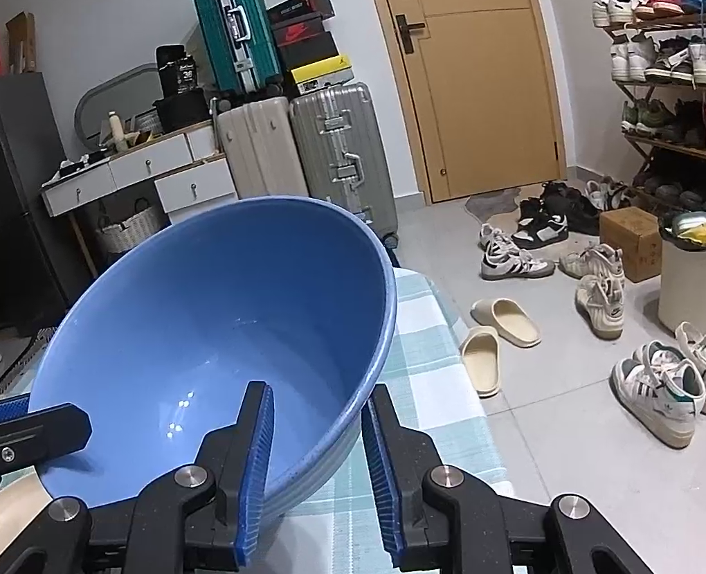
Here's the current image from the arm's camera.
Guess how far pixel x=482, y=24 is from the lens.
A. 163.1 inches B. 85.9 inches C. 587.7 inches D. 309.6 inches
B
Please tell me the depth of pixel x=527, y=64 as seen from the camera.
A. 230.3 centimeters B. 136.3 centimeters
A
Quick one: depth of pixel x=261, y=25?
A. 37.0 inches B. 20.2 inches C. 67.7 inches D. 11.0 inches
C
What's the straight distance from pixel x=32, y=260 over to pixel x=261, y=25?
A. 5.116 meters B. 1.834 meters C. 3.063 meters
B
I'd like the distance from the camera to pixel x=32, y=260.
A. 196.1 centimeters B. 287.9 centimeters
A
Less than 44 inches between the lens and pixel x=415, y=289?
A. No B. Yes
B
